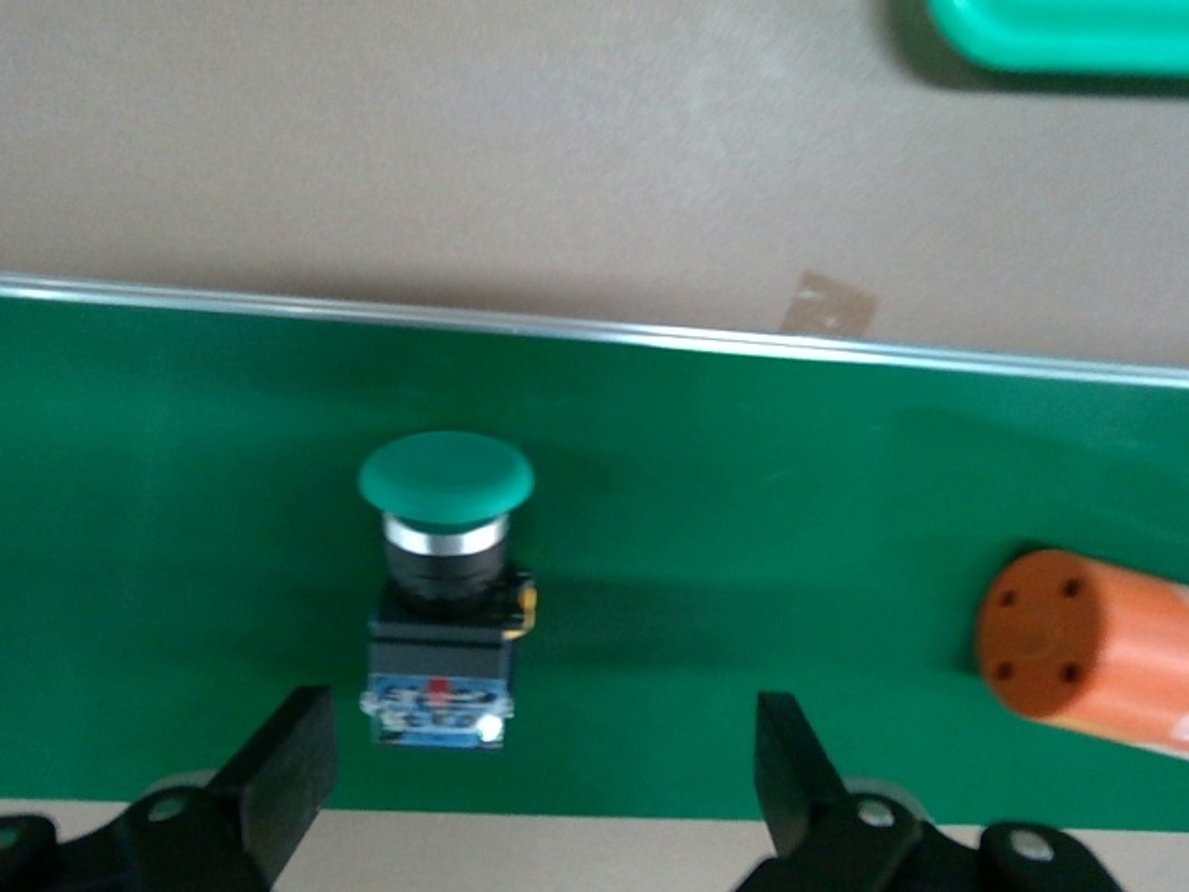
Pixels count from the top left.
From the image, estimate how long the green-capped button at <443, 478> really is. Use m.
About 0.041 meters.
Roughly how far is the green-capped button at <443, 478> from the cylinder at <1084, 640> in the actual scene, in m?
Best guess: 0.167 meters.
